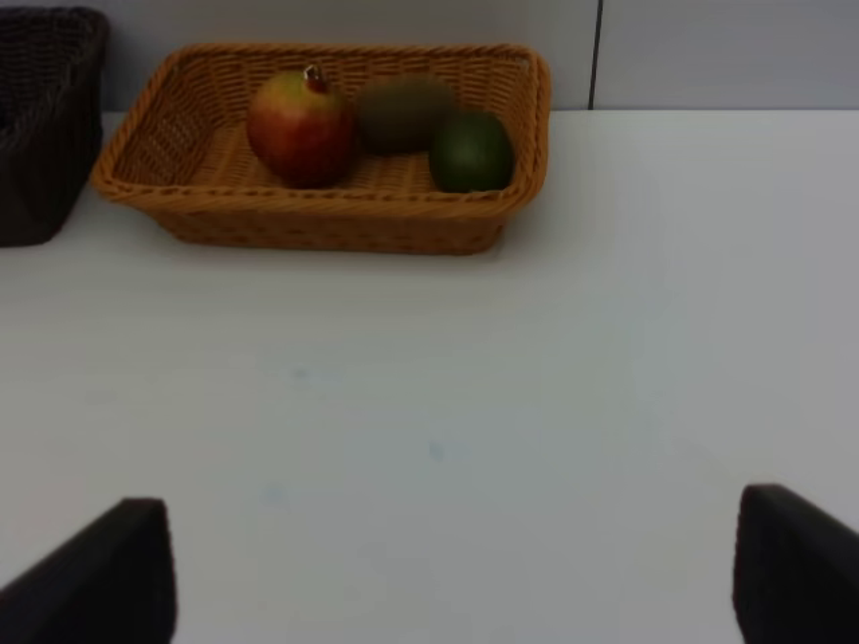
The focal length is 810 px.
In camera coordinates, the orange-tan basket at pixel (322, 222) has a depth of 53.2 cm.
